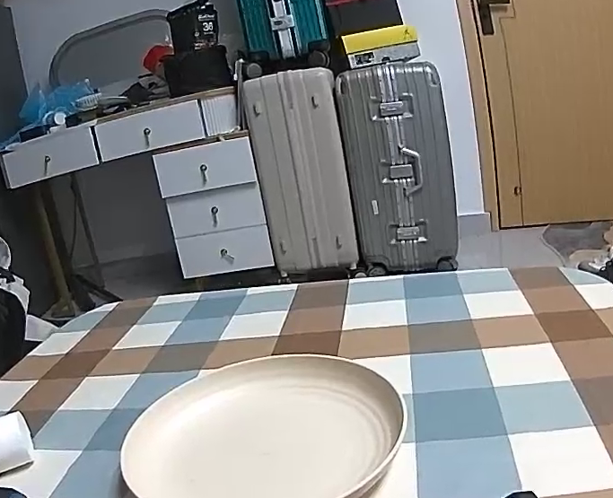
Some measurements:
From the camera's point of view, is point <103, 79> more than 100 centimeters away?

Yep.

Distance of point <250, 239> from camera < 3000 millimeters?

Yep.

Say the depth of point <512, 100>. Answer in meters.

2.558 meters from the camera.

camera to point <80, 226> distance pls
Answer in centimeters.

It's 260.4 centimeters away.

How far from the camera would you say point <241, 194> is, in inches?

Around 83.0 inches.

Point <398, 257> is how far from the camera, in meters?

It's about 2.249 meters away.

